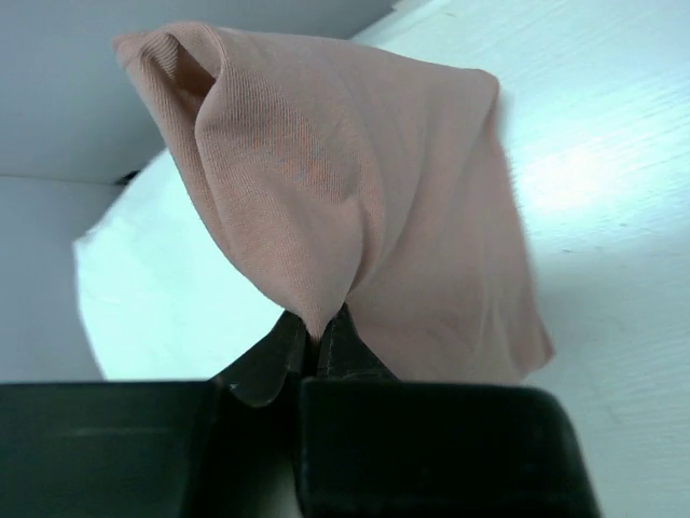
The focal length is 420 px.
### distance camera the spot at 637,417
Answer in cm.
27.4 centimeters.

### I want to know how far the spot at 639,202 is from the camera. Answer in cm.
26.5 centimeters.

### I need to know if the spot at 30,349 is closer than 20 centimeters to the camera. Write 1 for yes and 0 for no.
0

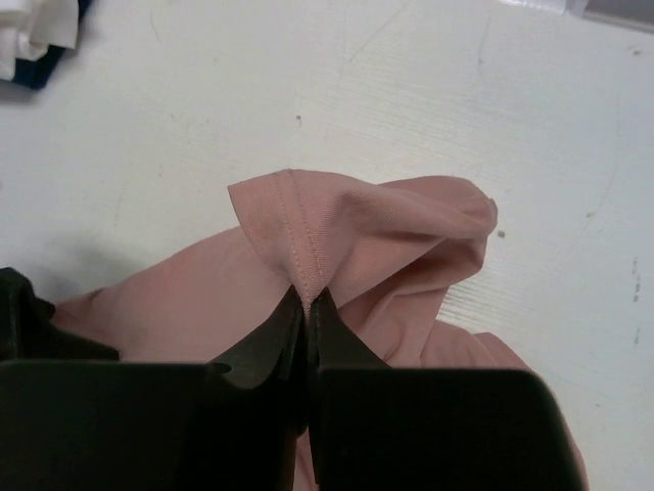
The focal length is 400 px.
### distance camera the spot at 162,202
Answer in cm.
36.7 centimeters.

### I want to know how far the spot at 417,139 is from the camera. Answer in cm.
35.1 centimeters.

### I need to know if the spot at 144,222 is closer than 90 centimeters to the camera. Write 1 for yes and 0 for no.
1

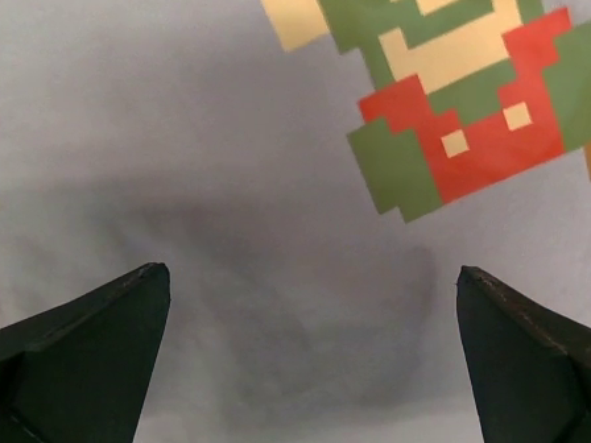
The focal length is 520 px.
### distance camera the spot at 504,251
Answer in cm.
16.8 centimeters.

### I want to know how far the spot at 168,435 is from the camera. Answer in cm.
18.7 centimeters.

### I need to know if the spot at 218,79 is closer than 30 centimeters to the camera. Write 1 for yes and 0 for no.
1

